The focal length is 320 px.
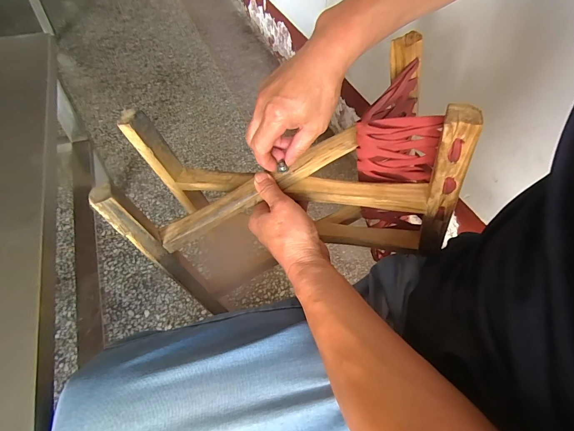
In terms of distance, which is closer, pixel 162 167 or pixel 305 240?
pixel 305 240

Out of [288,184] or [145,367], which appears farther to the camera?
[288,184]

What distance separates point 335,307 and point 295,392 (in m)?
0.078

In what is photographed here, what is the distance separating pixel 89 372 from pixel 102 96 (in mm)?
1302

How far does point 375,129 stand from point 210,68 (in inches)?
53.20

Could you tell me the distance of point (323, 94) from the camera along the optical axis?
0.317 m

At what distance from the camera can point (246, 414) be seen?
250mm

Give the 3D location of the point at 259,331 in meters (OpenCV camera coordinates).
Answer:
(-0.025, 0.105, 0.291)

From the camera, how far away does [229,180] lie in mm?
425

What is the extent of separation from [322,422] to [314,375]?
4.4cm

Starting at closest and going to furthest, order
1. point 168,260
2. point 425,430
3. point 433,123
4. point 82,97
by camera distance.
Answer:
point 425,430, point 433,123, point 168,260, point 82,97

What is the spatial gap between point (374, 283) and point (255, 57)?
1446 millimetres

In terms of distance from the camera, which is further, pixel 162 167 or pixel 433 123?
pixel 162 167

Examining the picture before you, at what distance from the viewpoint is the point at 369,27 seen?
11.77 inches

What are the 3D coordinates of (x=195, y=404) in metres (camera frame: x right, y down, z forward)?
(-0.070, 0.145, 0.246)

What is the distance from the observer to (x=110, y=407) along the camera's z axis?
235 millimetres

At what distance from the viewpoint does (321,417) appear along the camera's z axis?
0.925 feet

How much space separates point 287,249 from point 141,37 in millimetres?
1710

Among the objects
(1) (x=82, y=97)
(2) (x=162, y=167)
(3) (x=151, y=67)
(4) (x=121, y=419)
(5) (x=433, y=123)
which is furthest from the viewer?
(3) (x=151, y=67)

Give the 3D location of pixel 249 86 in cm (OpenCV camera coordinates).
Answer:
(-15.8, -54.5, 135.8)

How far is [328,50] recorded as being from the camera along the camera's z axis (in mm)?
306

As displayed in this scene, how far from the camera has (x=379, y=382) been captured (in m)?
0.216

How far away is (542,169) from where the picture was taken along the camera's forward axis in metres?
0.604
